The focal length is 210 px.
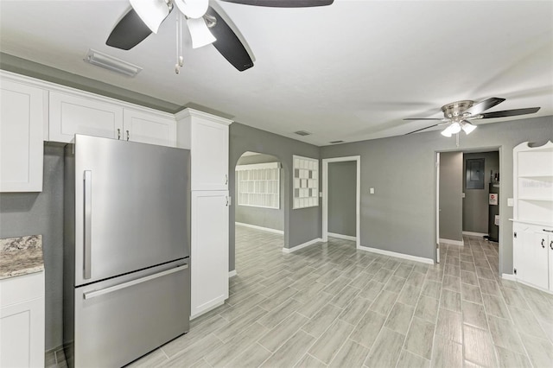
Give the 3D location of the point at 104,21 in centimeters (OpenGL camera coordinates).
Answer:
(-113, 106, -139)

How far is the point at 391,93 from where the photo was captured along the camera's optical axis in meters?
2.42

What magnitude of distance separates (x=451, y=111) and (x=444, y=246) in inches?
152

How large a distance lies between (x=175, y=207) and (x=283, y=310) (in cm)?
176

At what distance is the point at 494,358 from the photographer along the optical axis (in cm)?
185

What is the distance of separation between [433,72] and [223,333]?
325cm

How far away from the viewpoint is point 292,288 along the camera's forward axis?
10.2ft

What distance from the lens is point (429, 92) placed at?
2.36 meters

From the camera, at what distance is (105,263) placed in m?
1.67

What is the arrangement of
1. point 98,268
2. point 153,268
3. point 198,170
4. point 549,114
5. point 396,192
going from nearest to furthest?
1. point 98,268
2. point 153,268
3. point 198,170
4. point 549,114
5. point 396,192

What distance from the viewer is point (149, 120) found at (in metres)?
2.37

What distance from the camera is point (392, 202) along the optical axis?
4.51 m

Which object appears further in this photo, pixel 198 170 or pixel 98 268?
pixel 198 170

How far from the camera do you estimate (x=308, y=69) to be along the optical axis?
6.35 ft

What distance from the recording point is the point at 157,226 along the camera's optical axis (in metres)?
1.95

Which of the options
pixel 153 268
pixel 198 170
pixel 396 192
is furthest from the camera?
pixel 396 192

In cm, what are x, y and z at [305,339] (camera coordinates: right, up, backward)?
(28, -153, -209)

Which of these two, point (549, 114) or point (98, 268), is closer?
point (98, 268)

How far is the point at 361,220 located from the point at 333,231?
146cm

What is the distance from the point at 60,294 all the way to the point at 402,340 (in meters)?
3.30

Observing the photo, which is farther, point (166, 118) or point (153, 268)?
point (166, 118)

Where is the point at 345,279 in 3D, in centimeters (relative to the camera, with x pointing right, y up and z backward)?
(110, -153, -341)

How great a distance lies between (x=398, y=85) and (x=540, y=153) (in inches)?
113
